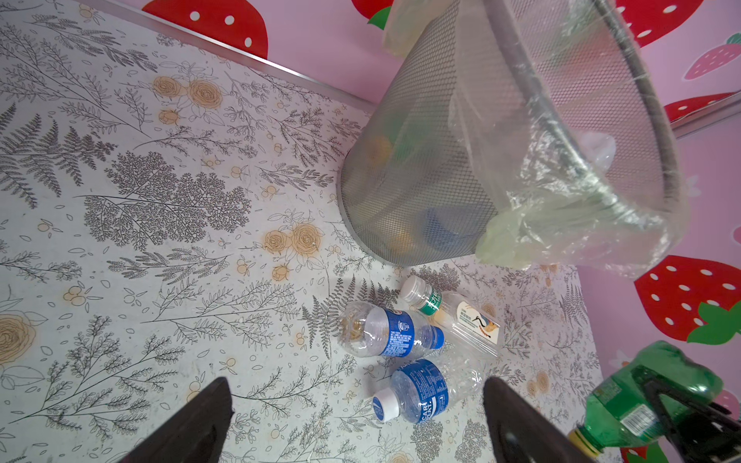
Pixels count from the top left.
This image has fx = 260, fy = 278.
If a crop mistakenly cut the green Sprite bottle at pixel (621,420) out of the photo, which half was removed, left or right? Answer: Right.
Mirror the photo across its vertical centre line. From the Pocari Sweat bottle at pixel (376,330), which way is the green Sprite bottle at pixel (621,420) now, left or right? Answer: Left.
